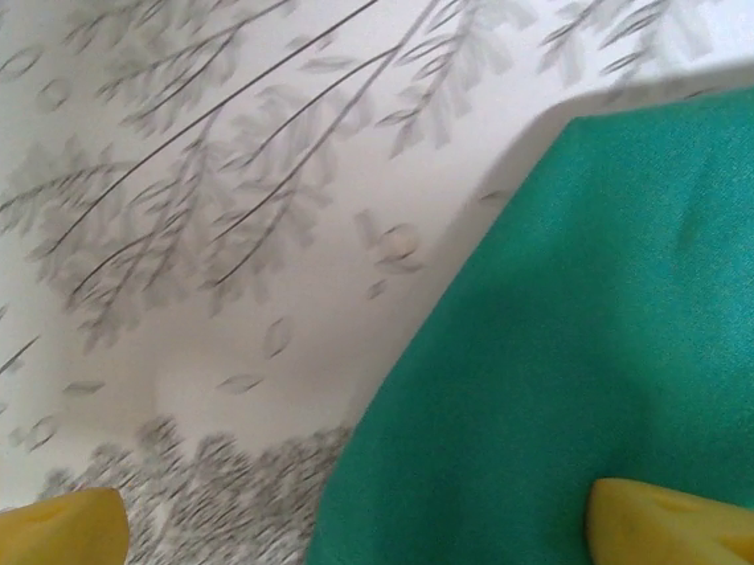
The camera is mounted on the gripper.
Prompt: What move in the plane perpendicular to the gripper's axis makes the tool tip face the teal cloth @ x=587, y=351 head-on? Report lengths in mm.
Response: 40 to the right, then 28 up

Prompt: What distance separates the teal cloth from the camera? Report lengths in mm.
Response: 89

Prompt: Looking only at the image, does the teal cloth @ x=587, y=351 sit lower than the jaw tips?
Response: no

